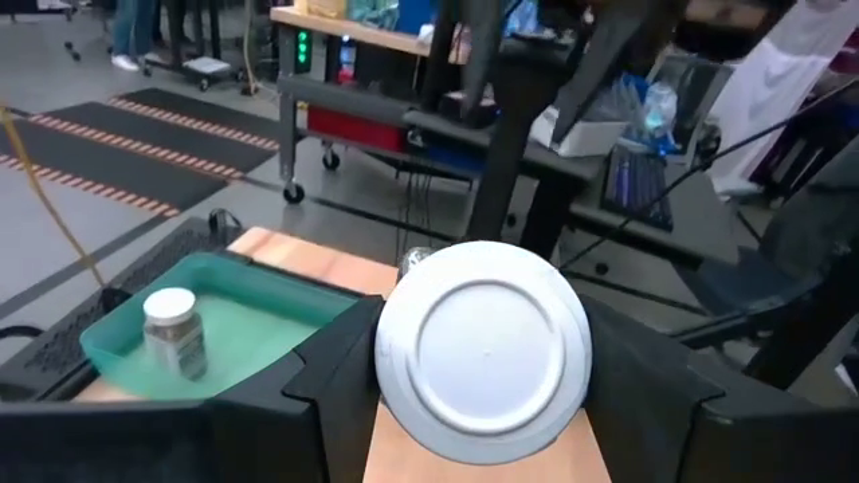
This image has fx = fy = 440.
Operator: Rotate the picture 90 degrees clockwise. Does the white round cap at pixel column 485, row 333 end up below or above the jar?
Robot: Below.
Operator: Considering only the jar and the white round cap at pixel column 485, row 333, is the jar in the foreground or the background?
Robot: The background.
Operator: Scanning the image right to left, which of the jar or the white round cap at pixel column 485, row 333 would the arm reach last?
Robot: The jar.
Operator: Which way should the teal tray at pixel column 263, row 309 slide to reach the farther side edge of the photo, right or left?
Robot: Right.
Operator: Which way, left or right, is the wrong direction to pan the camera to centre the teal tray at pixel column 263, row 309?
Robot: Right.
